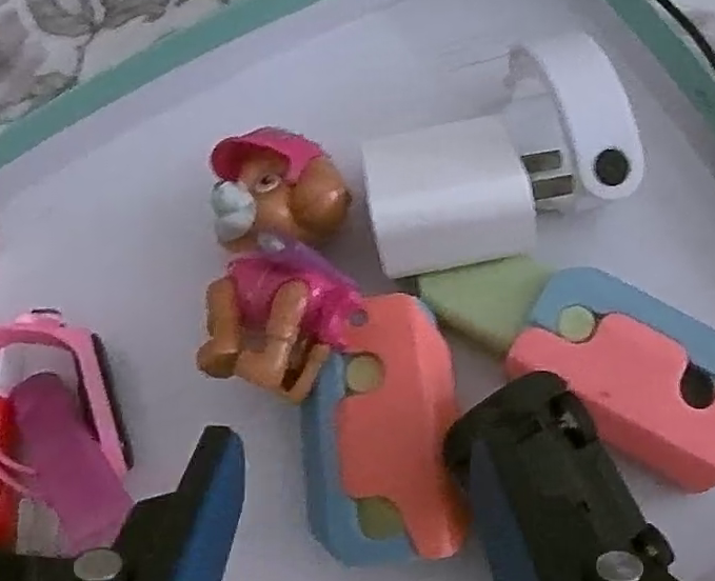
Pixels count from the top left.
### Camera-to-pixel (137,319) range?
about 8.0 inches

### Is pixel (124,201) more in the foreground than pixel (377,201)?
nope

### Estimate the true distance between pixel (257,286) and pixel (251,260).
about 0.4 inches

